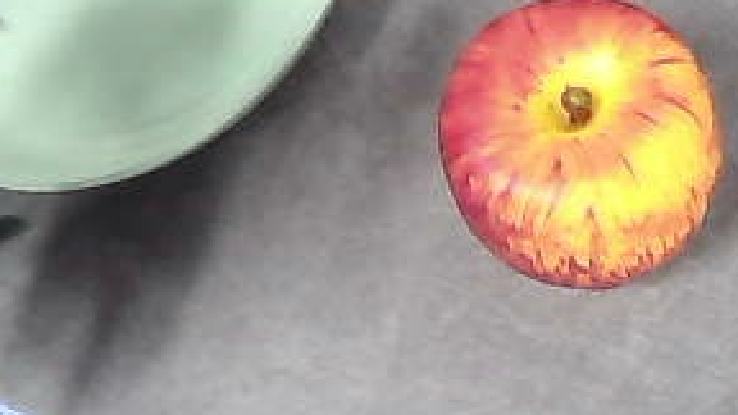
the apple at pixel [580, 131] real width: 6.6 centimetres.
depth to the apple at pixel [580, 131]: 27.5 centimetres.
